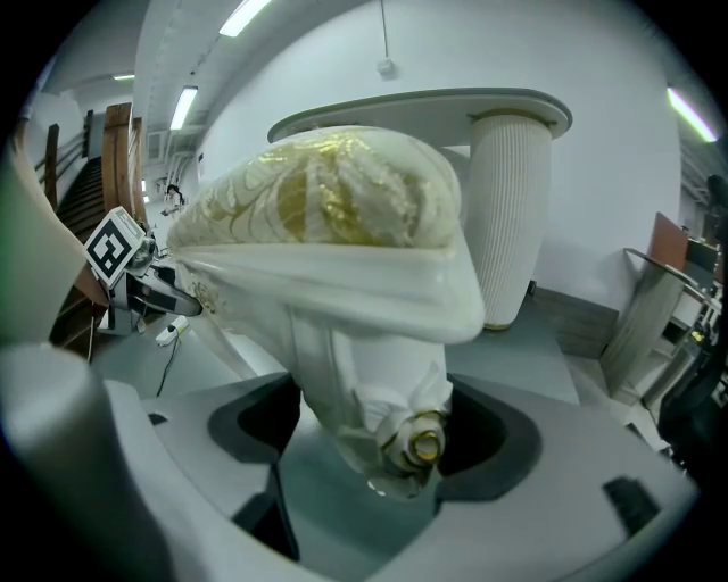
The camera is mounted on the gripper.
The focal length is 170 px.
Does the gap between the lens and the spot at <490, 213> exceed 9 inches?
yes
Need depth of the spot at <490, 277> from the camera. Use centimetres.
50.5 centimetres
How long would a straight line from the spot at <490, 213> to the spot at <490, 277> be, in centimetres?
21.1 centimetres
